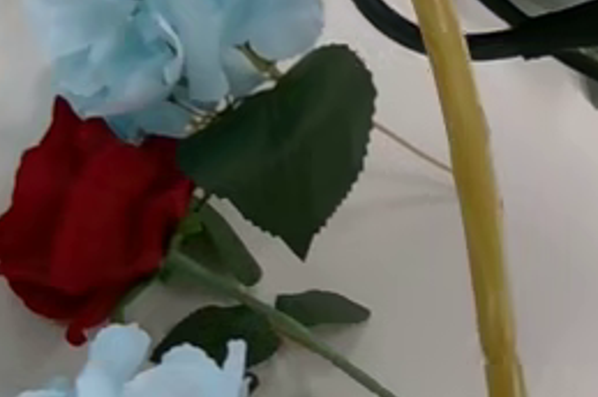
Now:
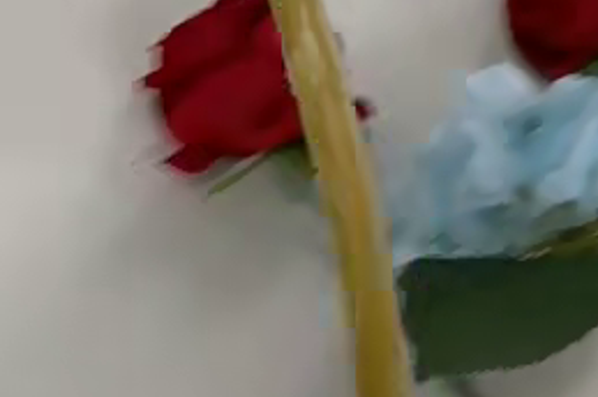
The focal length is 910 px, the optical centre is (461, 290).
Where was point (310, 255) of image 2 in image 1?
out of view
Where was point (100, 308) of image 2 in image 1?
out of view
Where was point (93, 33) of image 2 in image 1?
out of view
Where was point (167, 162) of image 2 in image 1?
out of view
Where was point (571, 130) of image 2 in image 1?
out of view
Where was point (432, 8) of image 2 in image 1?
out of view
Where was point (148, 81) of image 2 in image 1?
out of view
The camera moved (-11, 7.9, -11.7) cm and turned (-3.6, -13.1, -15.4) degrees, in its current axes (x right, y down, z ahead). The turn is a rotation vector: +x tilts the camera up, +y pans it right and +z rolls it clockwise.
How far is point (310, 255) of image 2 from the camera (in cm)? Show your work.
In image 1: out of view, so can't triangulate
Estimated depth ≈ 40.7 cm
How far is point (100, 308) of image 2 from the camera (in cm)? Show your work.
In image 1: out of view, so can't triangulate
Estimated depth ≈ 35.5 cm
